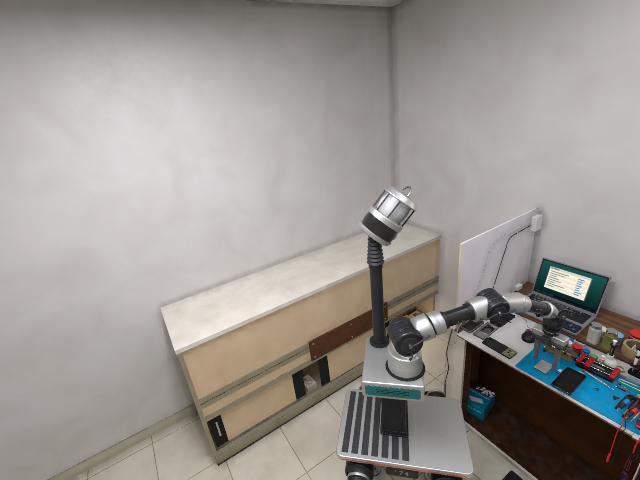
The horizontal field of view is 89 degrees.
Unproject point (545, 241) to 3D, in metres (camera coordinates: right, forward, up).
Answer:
(1.364, 1.979, -0.009)

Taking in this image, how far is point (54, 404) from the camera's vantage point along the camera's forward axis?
191.9 centimetres

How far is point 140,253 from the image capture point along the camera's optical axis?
1945mm

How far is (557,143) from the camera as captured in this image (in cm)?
177.4

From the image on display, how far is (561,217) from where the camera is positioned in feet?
6.122

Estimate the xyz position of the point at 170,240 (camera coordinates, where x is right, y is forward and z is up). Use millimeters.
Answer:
(-922, 2017, -3)

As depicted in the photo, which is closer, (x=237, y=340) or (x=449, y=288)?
(x=237, y=340)

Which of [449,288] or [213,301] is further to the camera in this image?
[449,288]

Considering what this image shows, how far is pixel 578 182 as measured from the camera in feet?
5.730

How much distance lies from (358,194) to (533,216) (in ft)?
4.104

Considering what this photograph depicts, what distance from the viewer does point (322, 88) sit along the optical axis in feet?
7.495

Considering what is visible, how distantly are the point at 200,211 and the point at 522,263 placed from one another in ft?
6.707

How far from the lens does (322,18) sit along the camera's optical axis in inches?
84.56

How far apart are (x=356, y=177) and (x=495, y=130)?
40.44 inches

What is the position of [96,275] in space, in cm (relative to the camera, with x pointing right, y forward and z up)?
(-126.6, 185.3, -20.1)

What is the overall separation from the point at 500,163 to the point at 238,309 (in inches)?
73.51

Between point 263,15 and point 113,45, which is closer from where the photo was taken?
point 113,45

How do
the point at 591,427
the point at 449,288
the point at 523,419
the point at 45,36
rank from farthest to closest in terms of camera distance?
the point at 449,288
the point at 523,419
the point at 591,427
the point at 45,36

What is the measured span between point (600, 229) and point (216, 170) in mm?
2187

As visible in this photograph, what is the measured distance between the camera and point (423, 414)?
1.514 meters

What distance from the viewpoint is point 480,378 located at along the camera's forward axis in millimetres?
2293

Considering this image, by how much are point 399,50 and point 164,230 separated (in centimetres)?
210.9

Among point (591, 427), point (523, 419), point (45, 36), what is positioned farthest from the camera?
point (523, 419)
